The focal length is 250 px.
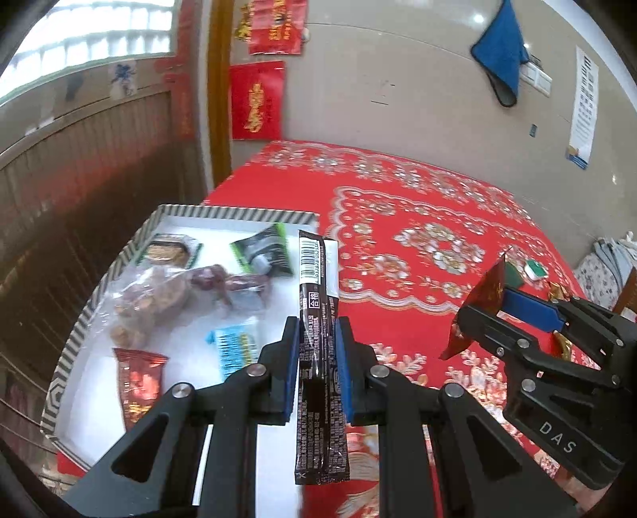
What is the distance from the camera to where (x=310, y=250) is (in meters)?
0.14

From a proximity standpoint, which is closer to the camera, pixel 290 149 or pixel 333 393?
pixel 333 393

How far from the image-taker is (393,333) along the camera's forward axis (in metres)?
0.22

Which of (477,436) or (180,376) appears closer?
(477,436)

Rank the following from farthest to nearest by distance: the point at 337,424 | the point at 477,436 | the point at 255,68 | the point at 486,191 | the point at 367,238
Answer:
the point at 486,191 → the point at 255,68 → the point at 367,238 → the point at 337,424 → the point at 477,436

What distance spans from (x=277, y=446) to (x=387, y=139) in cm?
75.3

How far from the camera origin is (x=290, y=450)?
13.7 cm

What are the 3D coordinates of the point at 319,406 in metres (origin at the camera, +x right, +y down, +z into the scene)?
(0.002, 0.065, 0.098)

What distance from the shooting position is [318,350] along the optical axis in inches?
4.41

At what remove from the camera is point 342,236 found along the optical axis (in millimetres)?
332

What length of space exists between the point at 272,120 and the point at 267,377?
28.97 inches

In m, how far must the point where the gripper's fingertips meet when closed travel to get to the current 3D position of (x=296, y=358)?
0.04

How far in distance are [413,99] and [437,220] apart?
0.43 m

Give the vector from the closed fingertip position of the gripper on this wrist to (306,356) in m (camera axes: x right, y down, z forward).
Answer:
(-0.004, 0.009, -0.021)

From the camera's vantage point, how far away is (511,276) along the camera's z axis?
11.48 inches

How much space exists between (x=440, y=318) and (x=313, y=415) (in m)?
0.20

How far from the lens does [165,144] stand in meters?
0.47

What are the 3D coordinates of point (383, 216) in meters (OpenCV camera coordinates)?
(0.110, -0.076, 0.382)

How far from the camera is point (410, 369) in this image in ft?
0.64

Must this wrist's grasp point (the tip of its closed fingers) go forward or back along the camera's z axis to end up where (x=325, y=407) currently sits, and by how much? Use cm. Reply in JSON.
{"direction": "back", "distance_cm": 3.2}

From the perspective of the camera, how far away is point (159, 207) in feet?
0.92

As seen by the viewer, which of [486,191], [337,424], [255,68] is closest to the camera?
[337,424]

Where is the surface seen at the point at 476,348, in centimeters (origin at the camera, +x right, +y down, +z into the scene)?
(17.6, 9.3, 21.2)

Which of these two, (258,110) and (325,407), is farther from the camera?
(258,110)

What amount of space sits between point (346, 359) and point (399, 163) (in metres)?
0.65

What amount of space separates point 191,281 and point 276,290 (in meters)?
0.09

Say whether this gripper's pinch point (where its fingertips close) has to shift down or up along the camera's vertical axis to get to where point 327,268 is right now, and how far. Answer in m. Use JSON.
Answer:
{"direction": "up", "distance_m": 0.032}
